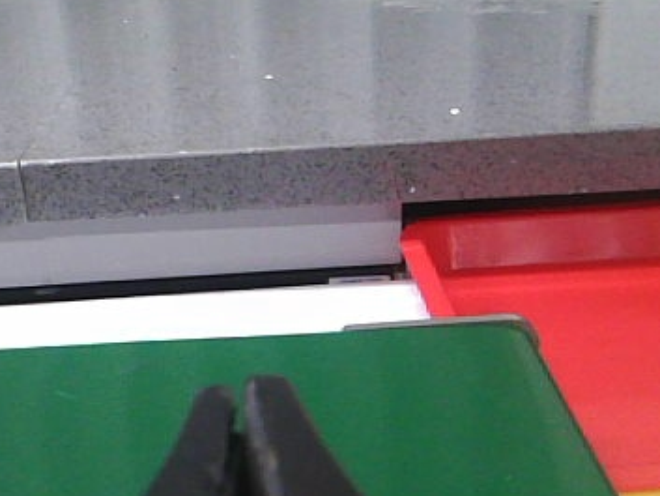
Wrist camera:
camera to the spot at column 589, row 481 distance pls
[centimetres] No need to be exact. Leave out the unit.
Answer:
31
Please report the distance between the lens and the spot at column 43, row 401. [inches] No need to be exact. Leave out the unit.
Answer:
14
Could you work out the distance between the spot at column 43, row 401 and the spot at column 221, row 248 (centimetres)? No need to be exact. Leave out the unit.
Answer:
23
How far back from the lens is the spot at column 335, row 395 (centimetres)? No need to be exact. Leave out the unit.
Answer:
35
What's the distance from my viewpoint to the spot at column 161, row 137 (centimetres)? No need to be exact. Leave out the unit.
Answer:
55
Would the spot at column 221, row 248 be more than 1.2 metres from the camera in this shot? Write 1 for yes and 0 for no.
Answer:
0
